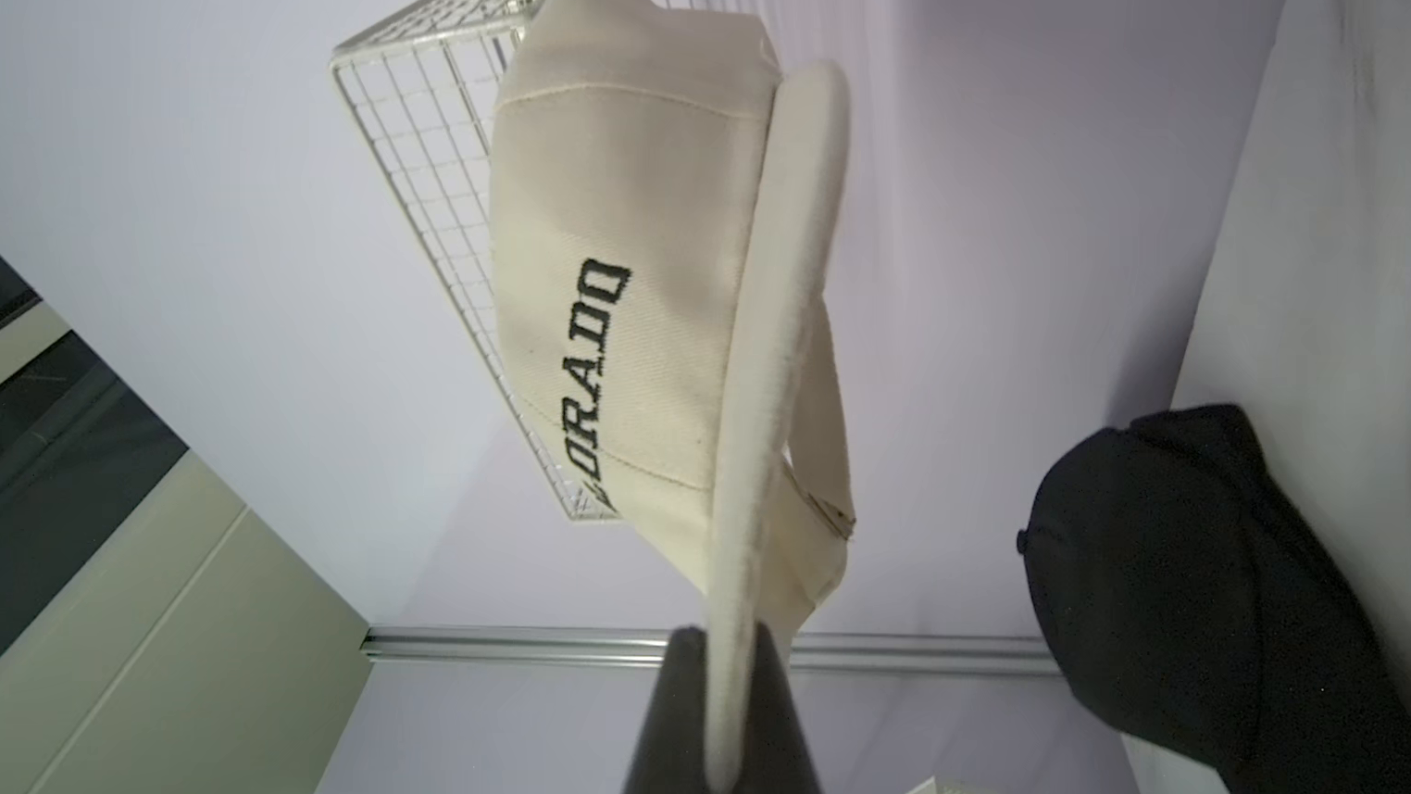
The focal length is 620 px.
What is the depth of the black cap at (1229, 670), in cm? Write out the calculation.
True size ≈ 14.0 cm
Edge pixels: (1128, 732), (1353, 596)
Size in the image = √((1353 - 1128)² + (732 - 596)²) = 263 px
Depth = focal length × true size / size in the image = 620 × 14.0 / 263 = 33.0 cm
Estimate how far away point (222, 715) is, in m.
1.632
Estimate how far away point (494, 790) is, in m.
0.728
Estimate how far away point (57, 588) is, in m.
1.452
